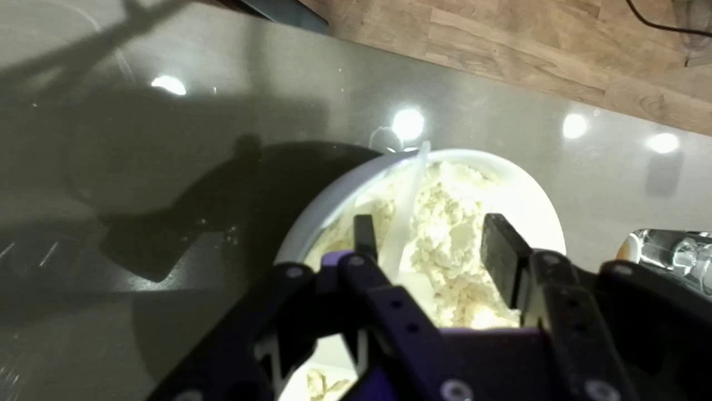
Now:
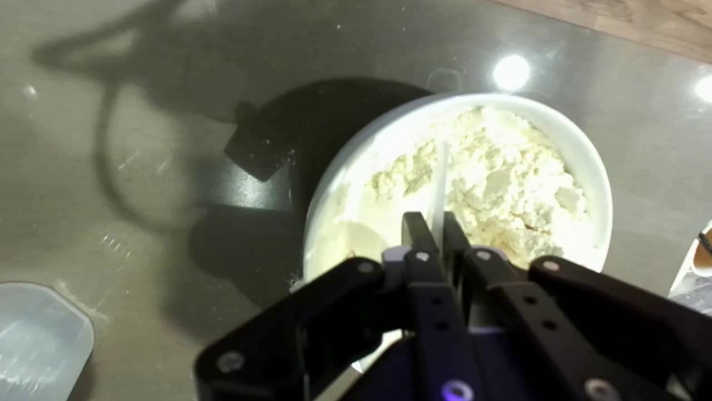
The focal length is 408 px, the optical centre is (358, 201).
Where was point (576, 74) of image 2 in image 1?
[501, 123]
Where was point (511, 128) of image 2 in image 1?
[470, 180]
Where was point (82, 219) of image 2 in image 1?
out of view
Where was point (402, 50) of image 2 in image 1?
[342, 111]
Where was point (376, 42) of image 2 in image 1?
[315, 105]
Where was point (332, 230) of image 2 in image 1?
hidden
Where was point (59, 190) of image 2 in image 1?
out of view
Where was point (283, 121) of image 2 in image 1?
[221, 196]
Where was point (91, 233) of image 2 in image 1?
out of view
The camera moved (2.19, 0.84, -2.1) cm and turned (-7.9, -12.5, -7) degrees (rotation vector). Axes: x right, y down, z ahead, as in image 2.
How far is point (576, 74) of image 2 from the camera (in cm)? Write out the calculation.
In image 1: (501, 123)
Lens distortion: small
With the camera's turn undone = (501, 123) rotated by (7.9, 12.5, 7) degrees = (633, 77)
Disparity in x = 633 − 576 = 57 px
Pixels from centre = 633 − 358 = 275 px
Depth = (focal length × move right − pixels from centre × move ahead) ÷ disparity = (408 × 2.19 − 275 × (-2.1)) ÷ 57 = (893.52 − (-577.5)) ÷ 57 = 1471.02 ÷ 57 = 25.8 cm
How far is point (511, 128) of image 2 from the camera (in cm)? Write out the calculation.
In image 1: (470, 180)
Lens distortion: small
With the camera's turn undone = (470, 180) rotated by (7.9, 12.5, 7) degrees = (582, 139)
Disparity in x = 582 − 511 = 71 px
Pixels from centre = 582 − 358 = 224 px
Depth = (focal length × move right − pixels from centre × move ahead) ÷ disparity = (408 × 2.19 − 224 × (-2.1)) ÷ 71 = (893.52 − (-470.4)) ÷ 71 = 1363.92 ÷ 71 = 19.2 cm
